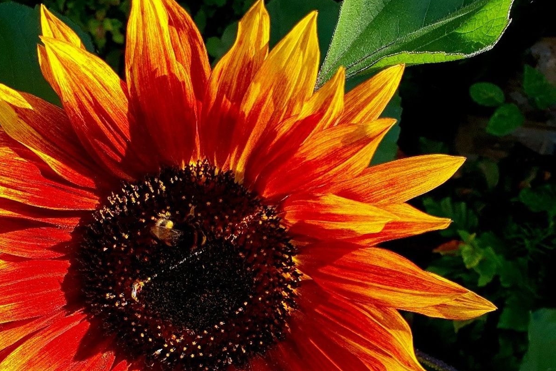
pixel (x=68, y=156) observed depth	0.303 metres
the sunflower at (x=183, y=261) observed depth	0.328 metres
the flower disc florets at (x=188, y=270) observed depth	0.330 metres
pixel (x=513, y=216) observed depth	0.474 metres
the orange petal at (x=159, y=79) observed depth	0.284 metres
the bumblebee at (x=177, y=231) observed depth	0.319 metres
